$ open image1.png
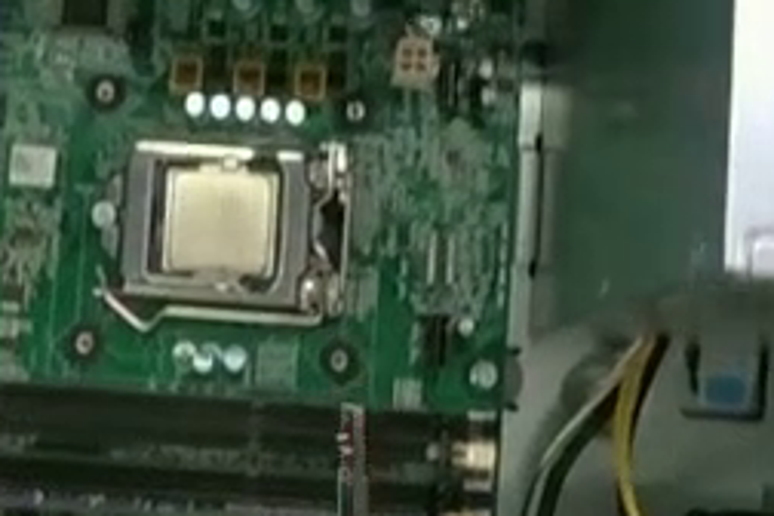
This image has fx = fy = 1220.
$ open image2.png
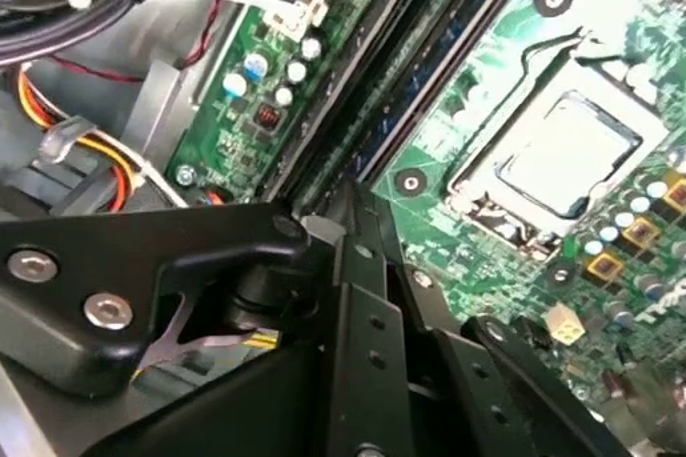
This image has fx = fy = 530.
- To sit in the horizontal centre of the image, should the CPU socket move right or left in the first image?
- Right
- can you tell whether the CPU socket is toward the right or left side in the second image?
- Right
